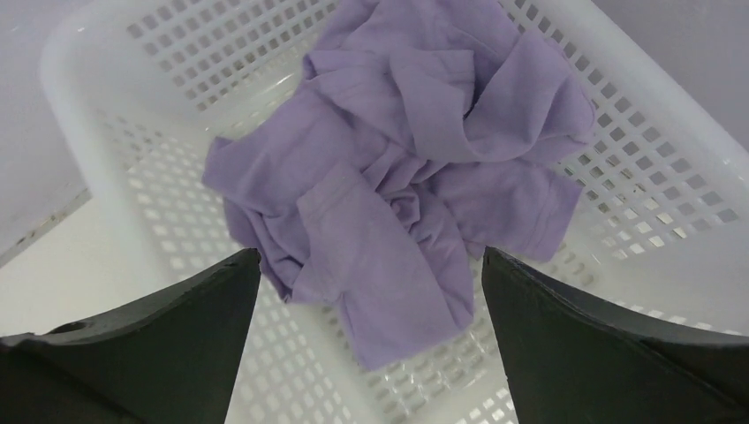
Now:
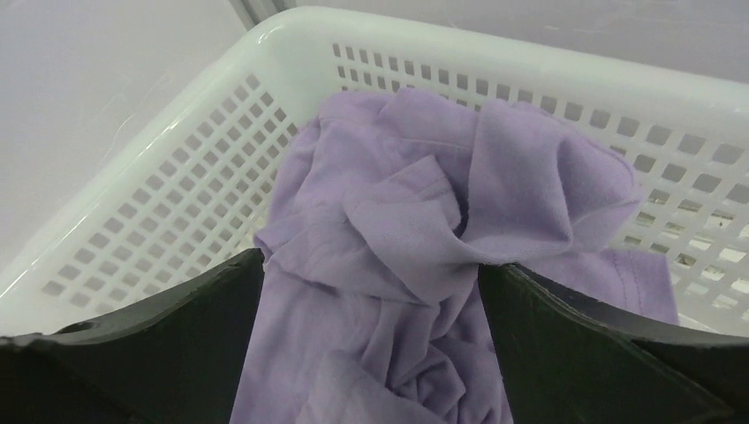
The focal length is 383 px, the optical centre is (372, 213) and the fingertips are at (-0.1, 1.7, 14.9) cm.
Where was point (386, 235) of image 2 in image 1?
[416, 97]
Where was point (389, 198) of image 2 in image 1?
[428, 68]
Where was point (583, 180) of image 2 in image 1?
[564, 110]
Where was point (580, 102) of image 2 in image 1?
[589, 59]
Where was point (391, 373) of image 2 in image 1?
[379, 188]
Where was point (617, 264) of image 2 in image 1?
[552, 182]
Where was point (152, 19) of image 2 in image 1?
out of view
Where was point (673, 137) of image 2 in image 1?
[630, 110]
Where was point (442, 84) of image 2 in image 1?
out of view
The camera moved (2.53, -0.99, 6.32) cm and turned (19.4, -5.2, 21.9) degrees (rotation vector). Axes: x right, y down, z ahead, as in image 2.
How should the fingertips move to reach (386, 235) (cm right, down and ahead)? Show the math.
In image 1: (416, 97)
Lens distortion: small
With the camera's turn undone = (416, 97) rotated by (-19.4, 5.2, -21.9) degrees = (427, 213)
Shift in x = 427 - 386 = 41 px
Pixels from centre = 427 - 372 = 55 px
Depth = (focal length · move right - pixels from centre · move ahead) / shift = (383 · 2.53 - 55 · 6.32) / 41 = (968.99 - 347.6) / 41 = 621.39 / 41 = 15.2 cm
Right of the camera = (x - centre x) · depth / focal length = (386 - 372) · 15.2 / 383 = 0.6 cm
Down from the camera = (y - centre y) · depth / focal length = (235 - 213) · 15.2 / 383 = 0.9 cm
From the fingertips = (right, down, depth) - fingertips = (0.6, 0.9, 15.2) - (-0.1, 1.7, 14.9) = (0.7, -0.8, 0.3) cm
Between the fingers? maybe
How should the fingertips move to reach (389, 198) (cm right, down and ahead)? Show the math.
In image 1: (428, 68)
Lens distortion: small
With the camera's turn undone = (428, 68) rotated by (-19.4, 5.2, -21.9) degrees = (427, 184)
Shift in x = 427 - 389 = 38 px
Pixels from centre = 427 - 372 = 55 px
Depth = (focal length · move right - pixels from centre · move ahead) / shift = (383 · 2.53 - 55 · 6.32) / 38 = (968.99 - 347.6) / 38 = 621.39 / 38 = 16.4 cm
Right of the camera = (x - centre x) · depth / focal length = (389 - 372) · 16.4 / 383 = 0.7 cm
Down from the camera = (y - centre y) · depth / focal length = (198 - 213) · 16.4 / 383 = -0.6 cm
From the fingertips = (right, down, depth) - fingertips = (0.7, -0.6, 16.4) - (-0.1, 1.7, 14.9) = (0.8, -2.3, 1.5) cm
Between the fingers? no
